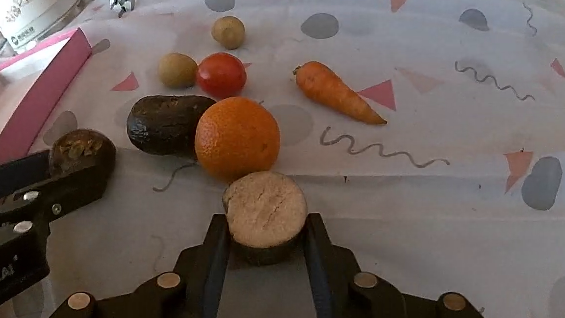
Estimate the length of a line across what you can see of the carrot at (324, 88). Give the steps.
Physical span ~ 4.9 cm
Opposite edges: (299, 65), (362, 122)
Span in pixels = sqrt((362 - 299)**2 + (122 - 65)**2) = 85 px
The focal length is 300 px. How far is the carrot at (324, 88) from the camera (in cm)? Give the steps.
Depth = focal length * physical span / span in pixels = 300 * 4.9 / 85 = 17.3 cm
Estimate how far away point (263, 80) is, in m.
0.194
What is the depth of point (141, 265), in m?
0.120
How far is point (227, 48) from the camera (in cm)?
22.3
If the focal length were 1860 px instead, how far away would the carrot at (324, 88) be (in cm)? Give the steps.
Depth = focal length * physical span / span in pixels = 1860 * 4.9 / 85 = 107.2 cm
